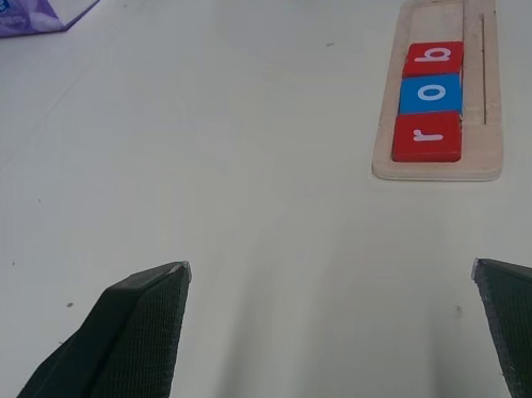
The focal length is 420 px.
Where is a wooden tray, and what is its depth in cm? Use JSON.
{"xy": [464, 16], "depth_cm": 25.2}
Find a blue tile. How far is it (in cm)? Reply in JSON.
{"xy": [426, 95], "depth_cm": 20.8}
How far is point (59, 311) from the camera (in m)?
0.192
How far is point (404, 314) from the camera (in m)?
0.154
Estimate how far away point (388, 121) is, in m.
0.211
